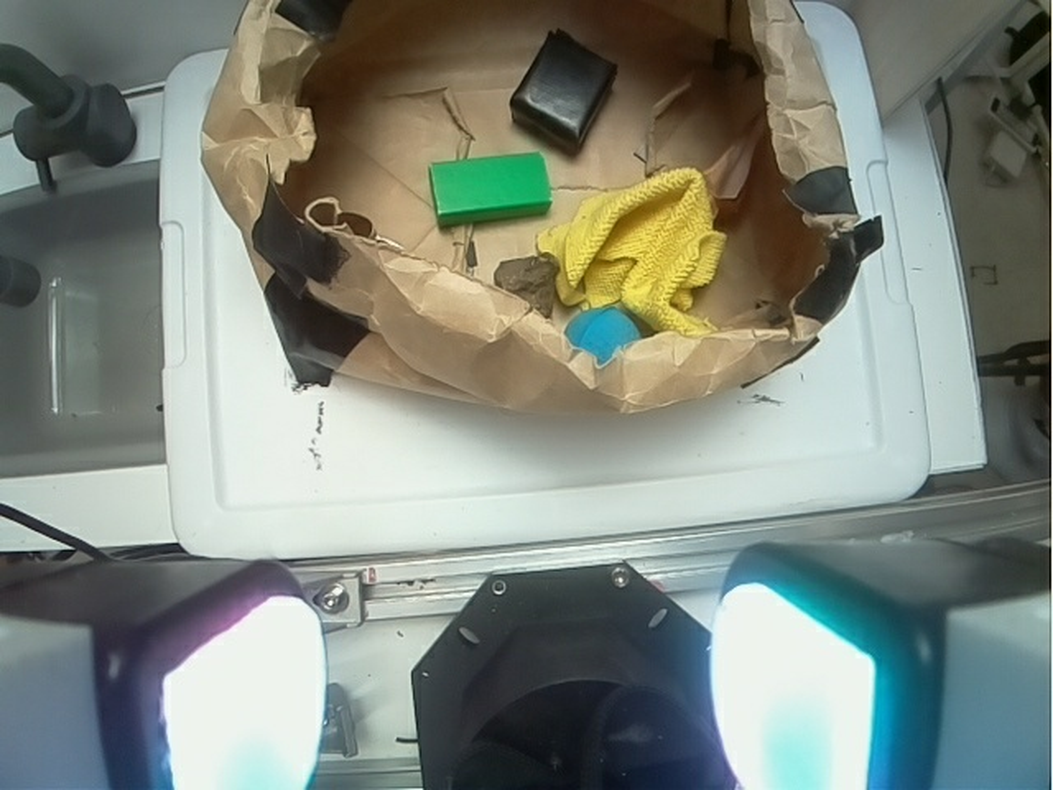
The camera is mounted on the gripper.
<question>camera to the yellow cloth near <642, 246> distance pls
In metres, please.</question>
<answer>0.269 m, roughly.</answer>
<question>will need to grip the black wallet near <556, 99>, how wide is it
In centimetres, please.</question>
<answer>The black wallet near <556, 99>: about 4.2 cm.</answer>
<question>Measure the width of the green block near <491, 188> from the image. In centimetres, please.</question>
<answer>Probably around 3.2 cm.</answer>
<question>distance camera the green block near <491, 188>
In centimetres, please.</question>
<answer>That's 27.9 cm.</answer>
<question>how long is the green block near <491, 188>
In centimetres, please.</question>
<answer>Roughly 6.1 cm.</answer>
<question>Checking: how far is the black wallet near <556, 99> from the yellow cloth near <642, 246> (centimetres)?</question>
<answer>Around 9.1 cm, point to point.</answer>
